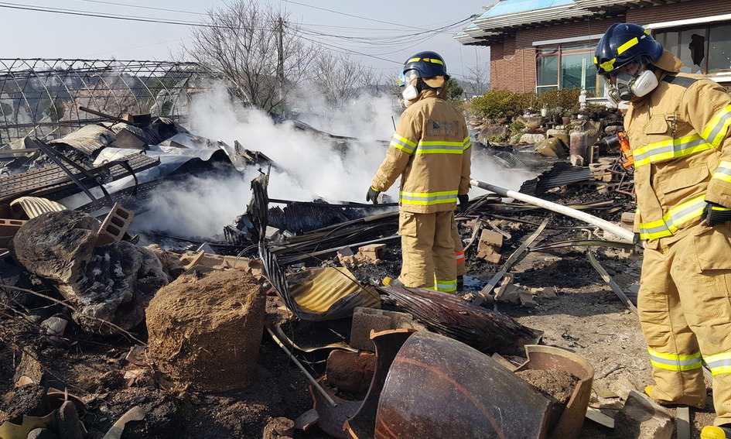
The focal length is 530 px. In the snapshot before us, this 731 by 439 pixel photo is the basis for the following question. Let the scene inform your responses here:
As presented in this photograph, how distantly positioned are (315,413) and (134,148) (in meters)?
7.53

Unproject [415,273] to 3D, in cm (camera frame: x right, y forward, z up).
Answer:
(40, 429, -44)

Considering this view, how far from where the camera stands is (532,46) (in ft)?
67.2

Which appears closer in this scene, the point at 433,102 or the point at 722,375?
the point at 722,375

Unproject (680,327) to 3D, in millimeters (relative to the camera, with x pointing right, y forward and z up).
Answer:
(1748, 2951, -597)

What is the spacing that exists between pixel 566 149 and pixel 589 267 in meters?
7.90

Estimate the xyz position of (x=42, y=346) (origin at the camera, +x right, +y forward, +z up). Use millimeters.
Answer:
(-2020, 3328, -794)

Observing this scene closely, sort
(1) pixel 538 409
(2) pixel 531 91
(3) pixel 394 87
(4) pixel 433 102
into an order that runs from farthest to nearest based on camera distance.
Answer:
1. (3) pixel 394 87
2. (2) pixel 531 91
3. (4) pixel 433 102
4. (1) pixel 538 409

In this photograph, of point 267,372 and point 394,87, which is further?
point 394,87

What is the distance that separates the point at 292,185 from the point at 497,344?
18.7 feet

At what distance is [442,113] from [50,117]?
1824 cm

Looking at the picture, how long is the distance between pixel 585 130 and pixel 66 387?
48.1 ft

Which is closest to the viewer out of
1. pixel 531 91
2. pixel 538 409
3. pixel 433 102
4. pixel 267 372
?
pixel 538 409

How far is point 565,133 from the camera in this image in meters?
14.0

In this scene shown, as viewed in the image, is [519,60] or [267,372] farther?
[519,60]

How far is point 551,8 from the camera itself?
1897 centimetres

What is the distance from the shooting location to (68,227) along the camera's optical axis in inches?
159

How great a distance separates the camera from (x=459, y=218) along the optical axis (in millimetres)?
6594

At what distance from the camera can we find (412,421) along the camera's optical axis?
7.38 feet

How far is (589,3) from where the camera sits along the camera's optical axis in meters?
16.4

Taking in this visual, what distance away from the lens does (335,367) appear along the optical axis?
318 cm

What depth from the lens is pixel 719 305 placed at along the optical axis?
260 centimetres

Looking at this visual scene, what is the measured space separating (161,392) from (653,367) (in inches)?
118
